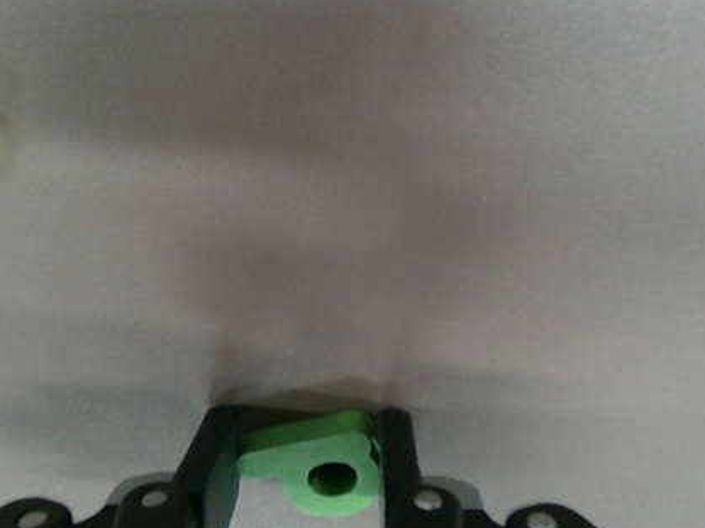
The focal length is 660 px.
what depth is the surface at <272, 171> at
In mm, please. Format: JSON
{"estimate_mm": 134}
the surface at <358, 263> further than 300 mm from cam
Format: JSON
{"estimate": false}
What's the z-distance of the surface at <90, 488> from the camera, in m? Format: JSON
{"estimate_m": 0.168}
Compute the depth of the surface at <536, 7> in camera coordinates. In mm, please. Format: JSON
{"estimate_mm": 120}
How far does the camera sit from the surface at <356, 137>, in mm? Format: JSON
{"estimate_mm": 131}
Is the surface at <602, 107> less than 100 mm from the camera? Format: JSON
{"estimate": false}
